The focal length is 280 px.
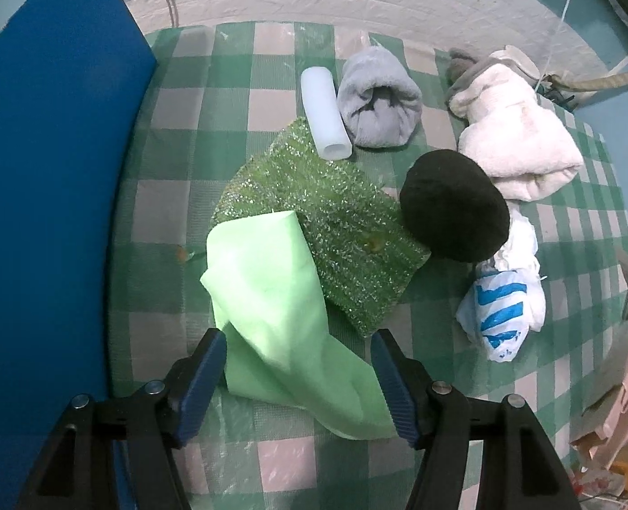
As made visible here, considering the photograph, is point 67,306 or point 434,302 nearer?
point 67,306

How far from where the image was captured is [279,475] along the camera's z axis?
11.2cm

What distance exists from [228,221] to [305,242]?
0.123 feet

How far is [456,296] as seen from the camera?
0.503ft

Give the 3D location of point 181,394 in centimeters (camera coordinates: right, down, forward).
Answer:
(-3.9, 4.1, 6.7)

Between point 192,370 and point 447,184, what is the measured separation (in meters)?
0.136

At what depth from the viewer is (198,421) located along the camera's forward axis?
71 millimetres

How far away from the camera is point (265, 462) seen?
112mm

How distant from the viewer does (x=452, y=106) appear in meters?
0.162

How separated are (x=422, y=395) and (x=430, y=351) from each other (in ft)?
0.266

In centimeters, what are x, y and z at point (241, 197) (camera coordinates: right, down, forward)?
(-3.5, -2.8, 12.8)

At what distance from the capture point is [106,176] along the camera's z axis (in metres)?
0.106

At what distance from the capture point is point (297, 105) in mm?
154

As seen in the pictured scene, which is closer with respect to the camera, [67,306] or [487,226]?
[67,306]

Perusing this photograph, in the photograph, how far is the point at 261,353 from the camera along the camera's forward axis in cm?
10.6

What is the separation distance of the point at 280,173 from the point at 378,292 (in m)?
0.078

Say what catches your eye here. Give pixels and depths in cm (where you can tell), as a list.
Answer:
- blue-sided cardboard box (38,210)
- pale green cloth (271,300): 10.8 cm

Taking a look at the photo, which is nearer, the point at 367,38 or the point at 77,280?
the point at 77,280
